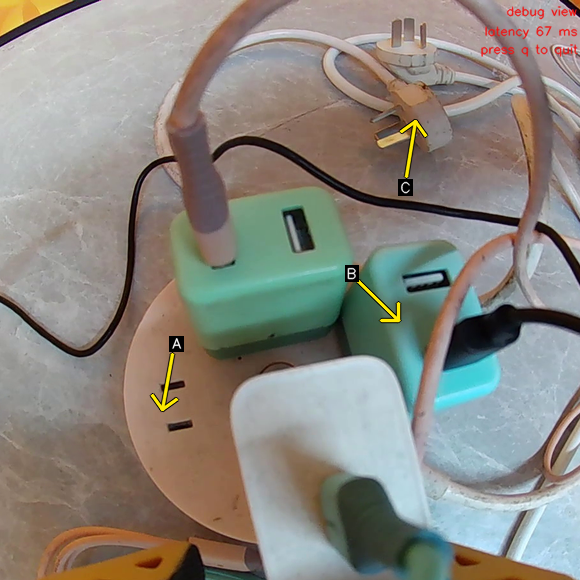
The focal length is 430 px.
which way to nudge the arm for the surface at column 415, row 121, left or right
Right

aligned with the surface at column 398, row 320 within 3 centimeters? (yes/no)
No

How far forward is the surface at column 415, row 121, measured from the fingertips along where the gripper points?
Around 14 centimeters

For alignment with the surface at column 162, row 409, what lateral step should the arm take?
3 centimeters left

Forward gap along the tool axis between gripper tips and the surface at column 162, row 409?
Around 4 centimeters

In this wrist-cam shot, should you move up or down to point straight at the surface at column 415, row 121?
Up

